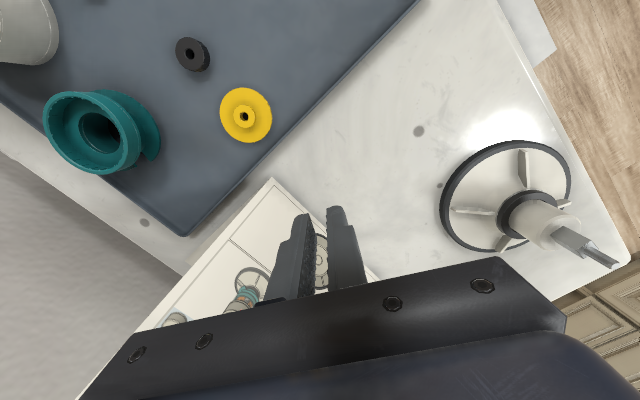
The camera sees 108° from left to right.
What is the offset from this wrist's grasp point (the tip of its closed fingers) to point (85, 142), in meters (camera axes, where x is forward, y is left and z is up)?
(0.089, 0.245, 0.075)

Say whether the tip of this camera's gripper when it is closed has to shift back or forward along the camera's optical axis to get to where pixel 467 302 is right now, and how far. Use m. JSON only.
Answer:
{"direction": "back", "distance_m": 0.104}

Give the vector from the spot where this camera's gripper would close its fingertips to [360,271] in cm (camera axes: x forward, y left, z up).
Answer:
(-6.7, -1.4, -1.2)

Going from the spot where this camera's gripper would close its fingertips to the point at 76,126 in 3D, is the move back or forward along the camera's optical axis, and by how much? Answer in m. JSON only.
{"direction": "forward", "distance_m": 0.082}

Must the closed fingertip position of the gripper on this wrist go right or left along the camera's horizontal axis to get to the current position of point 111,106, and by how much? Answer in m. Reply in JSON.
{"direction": "left", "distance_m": 0.198}

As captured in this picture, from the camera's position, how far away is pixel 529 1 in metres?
0.237

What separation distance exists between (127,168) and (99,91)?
0.081m

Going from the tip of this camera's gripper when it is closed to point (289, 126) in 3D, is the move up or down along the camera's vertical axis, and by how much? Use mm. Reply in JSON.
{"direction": "up", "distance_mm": 99}

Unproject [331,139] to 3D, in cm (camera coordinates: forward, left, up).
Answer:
(27.6, -1.4, 7.1)

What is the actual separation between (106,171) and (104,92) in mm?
83

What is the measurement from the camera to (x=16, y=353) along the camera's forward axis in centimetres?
28.7

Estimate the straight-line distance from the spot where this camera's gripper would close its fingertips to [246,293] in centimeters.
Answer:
12.3

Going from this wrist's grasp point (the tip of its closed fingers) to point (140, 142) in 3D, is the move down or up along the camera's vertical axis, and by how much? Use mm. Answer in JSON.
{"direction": "up", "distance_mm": 75}

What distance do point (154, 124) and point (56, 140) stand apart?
0.085 metres

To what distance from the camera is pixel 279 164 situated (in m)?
0.289

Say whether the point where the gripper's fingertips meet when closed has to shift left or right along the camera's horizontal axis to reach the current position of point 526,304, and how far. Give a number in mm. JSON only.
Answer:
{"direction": "right", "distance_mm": 41}

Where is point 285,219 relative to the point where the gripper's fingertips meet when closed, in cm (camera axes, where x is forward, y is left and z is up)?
(12.5, 4.2, -0.8)

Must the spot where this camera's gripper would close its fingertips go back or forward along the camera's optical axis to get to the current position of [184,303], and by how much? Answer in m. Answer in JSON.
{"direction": "forward", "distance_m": 0.035}

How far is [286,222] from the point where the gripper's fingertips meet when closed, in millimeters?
132

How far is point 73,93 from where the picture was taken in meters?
0.211
